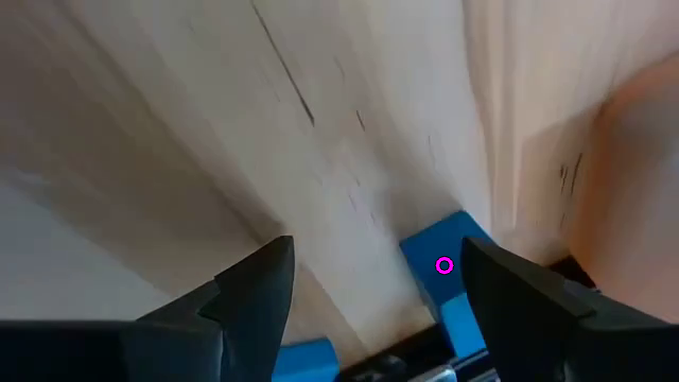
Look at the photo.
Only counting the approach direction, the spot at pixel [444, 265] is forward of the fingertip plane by 10 mm.
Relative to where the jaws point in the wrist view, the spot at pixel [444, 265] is 11 mm down.
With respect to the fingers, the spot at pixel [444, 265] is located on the right.
